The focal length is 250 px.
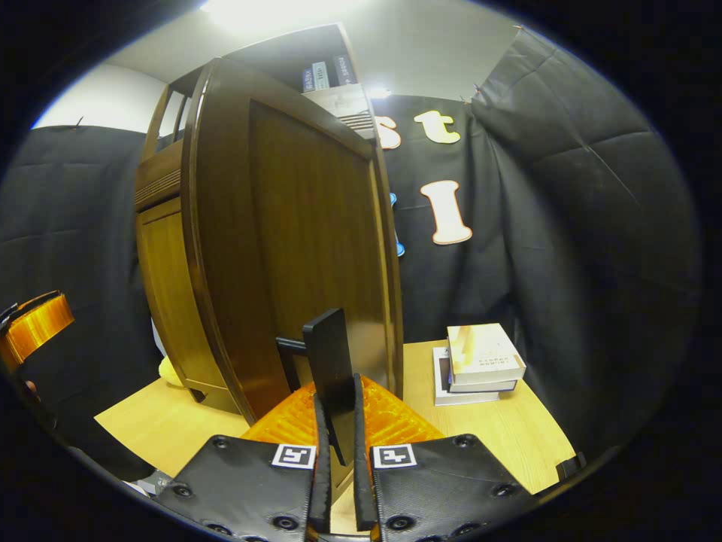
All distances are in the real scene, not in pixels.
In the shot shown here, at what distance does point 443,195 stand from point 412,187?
5.63 inches

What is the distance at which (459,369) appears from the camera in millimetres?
470

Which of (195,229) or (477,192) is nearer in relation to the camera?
(195,229)

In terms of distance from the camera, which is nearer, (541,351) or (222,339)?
(222,339)

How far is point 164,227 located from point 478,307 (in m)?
1.179

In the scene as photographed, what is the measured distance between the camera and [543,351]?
2.140 ft

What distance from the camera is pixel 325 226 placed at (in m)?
0.210

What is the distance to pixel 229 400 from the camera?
0.499 meters

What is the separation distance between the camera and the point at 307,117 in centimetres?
16.6

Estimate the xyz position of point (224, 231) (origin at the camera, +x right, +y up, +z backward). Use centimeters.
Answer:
(-7.2, 2.5, -11.3)

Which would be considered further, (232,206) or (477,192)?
(477,192)

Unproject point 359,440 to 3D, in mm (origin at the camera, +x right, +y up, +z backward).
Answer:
(1, -71, -69)

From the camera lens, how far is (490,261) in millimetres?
967

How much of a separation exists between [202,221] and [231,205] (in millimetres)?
22

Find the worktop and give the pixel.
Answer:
(520, 436)

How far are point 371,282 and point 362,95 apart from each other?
1.130 ft

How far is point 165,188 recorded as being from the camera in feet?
1.123

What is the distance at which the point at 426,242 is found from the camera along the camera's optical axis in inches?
40.16
